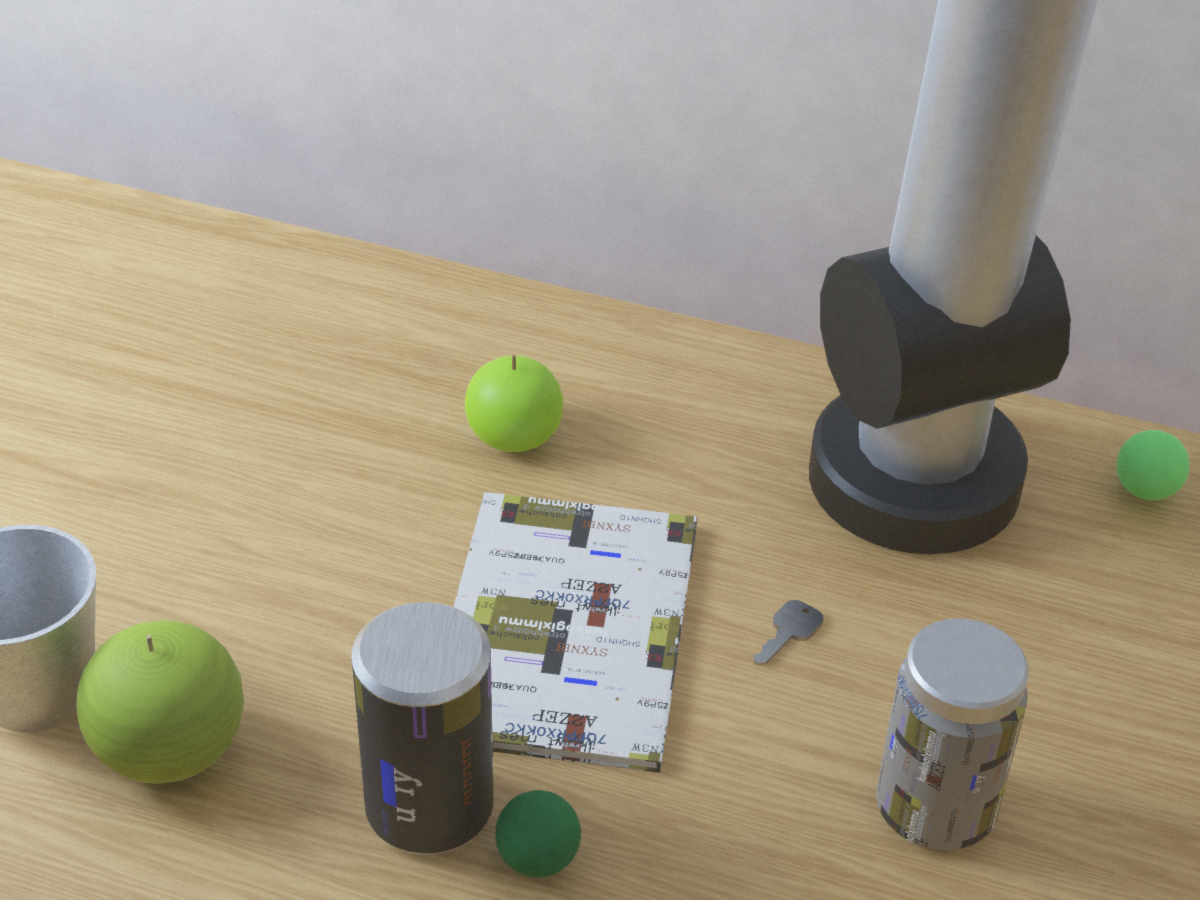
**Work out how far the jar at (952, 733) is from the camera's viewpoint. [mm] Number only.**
931

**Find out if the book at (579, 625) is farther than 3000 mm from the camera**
no

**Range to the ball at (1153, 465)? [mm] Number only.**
1166

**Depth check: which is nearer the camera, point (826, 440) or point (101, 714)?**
point (101, 714)

